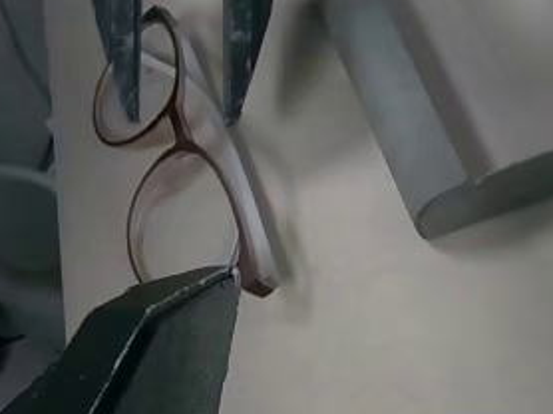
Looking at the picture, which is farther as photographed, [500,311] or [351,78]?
[351,78]

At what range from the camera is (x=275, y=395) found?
0.24m

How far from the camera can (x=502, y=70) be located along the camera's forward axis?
0.924ft

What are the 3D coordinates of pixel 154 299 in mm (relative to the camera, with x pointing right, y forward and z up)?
(-13, 87, -10)

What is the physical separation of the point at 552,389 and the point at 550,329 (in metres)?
0.02

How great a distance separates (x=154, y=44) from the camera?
1.049ft

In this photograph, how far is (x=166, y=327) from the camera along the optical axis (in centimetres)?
8.2

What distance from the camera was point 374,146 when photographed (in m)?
0.28

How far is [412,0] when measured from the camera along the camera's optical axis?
300mm

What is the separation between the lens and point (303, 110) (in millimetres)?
292

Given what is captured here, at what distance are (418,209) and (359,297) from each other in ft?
0.12

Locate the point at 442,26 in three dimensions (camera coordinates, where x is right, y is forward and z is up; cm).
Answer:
(6.4, 29.4, 6.9)

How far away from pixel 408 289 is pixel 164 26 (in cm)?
15.0

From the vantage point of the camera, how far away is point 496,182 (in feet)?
0.78

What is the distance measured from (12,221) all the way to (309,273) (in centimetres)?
18.5

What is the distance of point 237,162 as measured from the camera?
284 mm

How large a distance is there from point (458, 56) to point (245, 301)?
11.9 centimetres

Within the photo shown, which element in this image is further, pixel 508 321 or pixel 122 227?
pixel 122 227

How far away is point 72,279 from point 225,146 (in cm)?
6.9

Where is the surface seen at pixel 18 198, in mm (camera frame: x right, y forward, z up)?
(-120, 393, 4)
